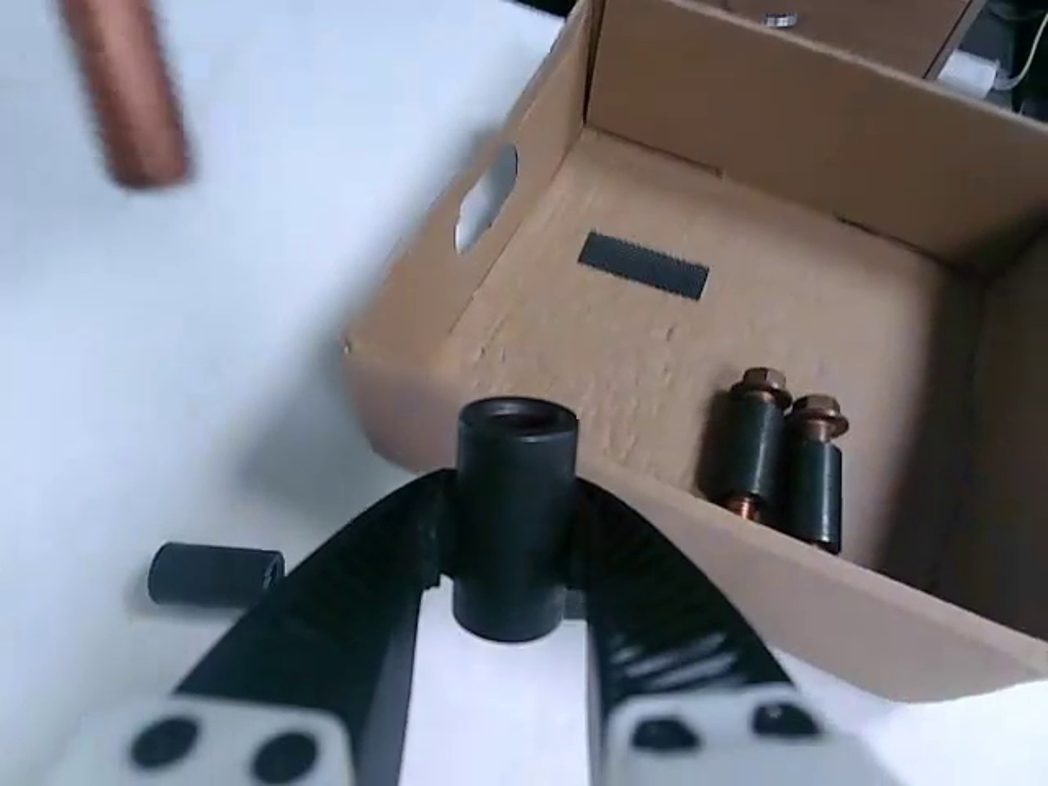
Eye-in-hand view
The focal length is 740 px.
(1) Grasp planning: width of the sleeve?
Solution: Roughly 2.0 cm.
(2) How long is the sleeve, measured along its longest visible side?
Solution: Maybe 4.4 cm.
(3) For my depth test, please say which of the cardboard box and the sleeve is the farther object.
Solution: The more distant is the cardboard box.
